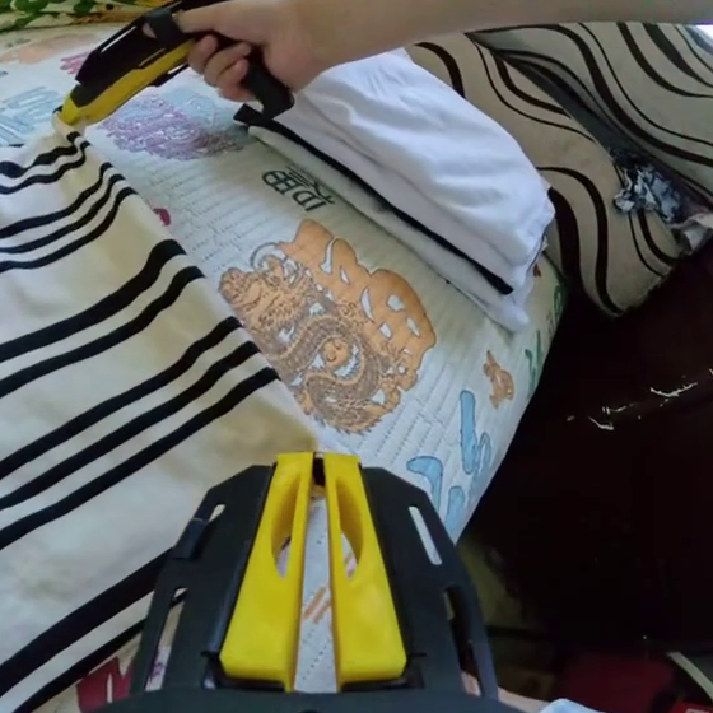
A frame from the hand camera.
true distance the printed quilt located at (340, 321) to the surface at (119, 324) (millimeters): 106
